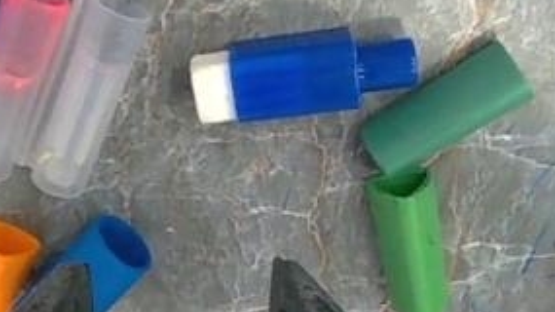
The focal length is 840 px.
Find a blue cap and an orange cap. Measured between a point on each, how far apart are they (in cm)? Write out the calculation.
Blue cap: at (111, 248), depth ≈ 17.4 cm
Orange cap: at (8, 248), depth ≈ 17.9 cm
Gap across the image ≈ 2.2 cm
Depth gap = 17.9 - 17.4 = 0.5 cm
Total distance = √(gap across the image² + depth gap²) = √(2.2² + 0.5²) = 2.3 cm
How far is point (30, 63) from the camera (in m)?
0.155
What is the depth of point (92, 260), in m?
0.174
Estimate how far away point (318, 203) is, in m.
0.173
